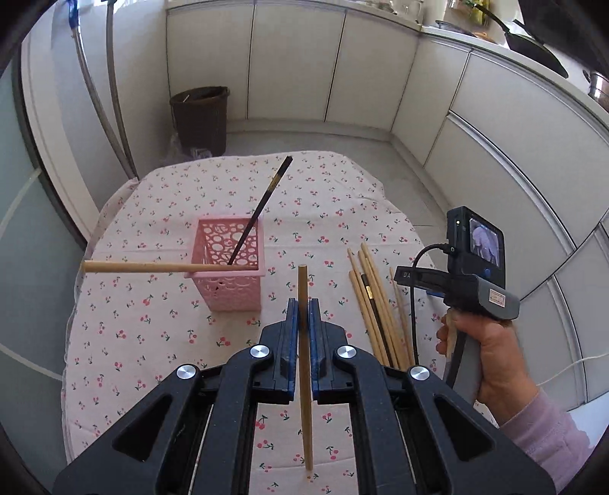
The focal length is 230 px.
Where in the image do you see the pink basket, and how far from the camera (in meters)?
[231, 293], 0.237 meters

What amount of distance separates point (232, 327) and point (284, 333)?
204mm

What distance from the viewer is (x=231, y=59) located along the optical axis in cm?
77.3

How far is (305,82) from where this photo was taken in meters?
0.93

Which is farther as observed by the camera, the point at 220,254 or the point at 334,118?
the point at 334,118

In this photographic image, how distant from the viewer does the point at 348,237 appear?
0.39 m

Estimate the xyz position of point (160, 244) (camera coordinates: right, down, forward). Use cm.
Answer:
(-23.5, -0.6, 33.1)

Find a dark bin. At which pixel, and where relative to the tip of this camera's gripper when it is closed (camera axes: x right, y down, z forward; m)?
(201,120), offset (-0.406, -0.538, 0.628)

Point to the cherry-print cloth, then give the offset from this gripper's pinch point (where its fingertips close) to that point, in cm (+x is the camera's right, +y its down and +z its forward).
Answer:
(160, 343), offset (-18.3, 8.6, 11.0)

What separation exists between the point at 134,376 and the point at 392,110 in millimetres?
1470

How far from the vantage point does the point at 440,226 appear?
863mm

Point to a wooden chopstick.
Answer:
[305, 366]

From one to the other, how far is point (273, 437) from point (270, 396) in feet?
0.68

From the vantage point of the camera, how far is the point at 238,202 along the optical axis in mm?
396

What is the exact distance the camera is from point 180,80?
790mm

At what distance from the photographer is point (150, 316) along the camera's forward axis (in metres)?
0.26

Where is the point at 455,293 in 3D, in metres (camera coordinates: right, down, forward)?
(0.134, 0.040, 0.176)

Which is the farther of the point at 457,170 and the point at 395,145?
the point at 395,145

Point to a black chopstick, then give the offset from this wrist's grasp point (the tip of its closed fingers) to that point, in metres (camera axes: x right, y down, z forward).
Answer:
[259, 211], offset (-0.047, -0.074, 0.111)

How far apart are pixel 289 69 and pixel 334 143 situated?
1.534 feet

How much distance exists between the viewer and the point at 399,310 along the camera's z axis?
315mm
